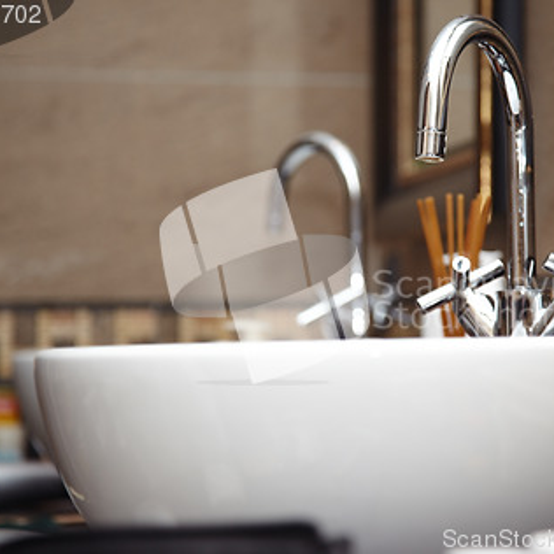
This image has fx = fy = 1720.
<question>checking depth order, the second curved faucet at (353,225) or the chrome faucet at (521,223) nearer the camera?
[A] the chrome faucet
[B] the second curved faucet</question>
<answer>A</answer>
<question>How far does the second curved faucet at (353,225) sit from the reed diffuser sticks at (453,241)?
[A] 0.4 metres
[B] 0.2 metres</question>
<answer>A</answer>
<question>Width across the curved chrome spout at (514,125), please.</question>
<answer>0.1 metres.</answer>
<question>Along the viewing direction, how far away is the reed diffuser sticks at (453,241)?
[A] 1.5 metres
[B] 0.7 metres</question>
<answer>A</answer>
<question>Tell me the distance from the viewpoint to the curved chrome spout at (514,125).
[A] 2.1 metres
[B] 1.3 metres</question>
<answer>B</answer>
